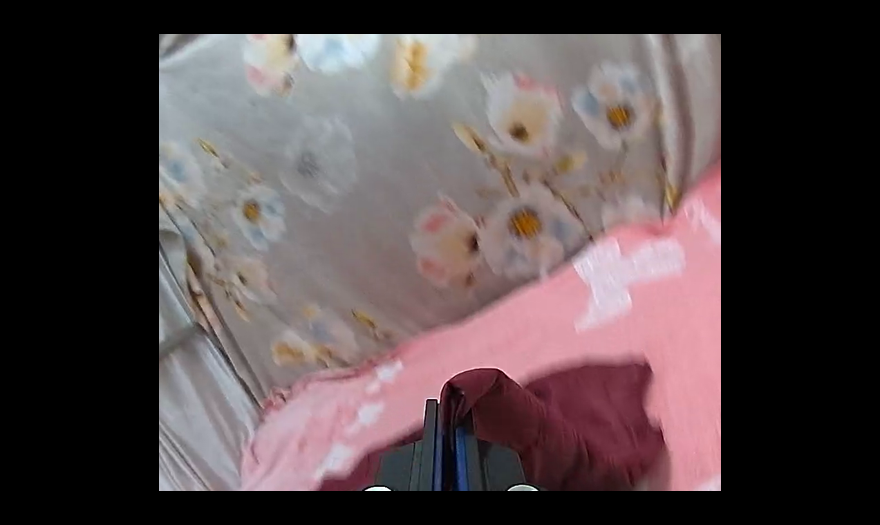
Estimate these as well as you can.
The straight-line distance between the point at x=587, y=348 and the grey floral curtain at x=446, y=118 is 49 cm.
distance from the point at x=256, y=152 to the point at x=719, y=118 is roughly 98 cm
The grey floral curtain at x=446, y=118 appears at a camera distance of 80 cm.
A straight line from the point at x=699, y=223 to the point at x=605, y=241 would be 20 cm long.
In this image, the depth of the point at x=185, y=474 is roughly 82 cm.
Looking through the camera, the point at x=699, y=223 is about 71 cm away.
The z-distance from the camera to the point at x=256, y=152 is 90 cm.
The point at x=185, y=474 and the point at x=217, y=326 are 43 cm apart.
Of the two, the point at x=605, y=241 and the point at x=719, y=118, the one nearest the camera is the point at x=719, y=118.
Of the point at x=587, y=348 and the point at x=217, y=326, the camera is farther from the point at x=217, y=326.
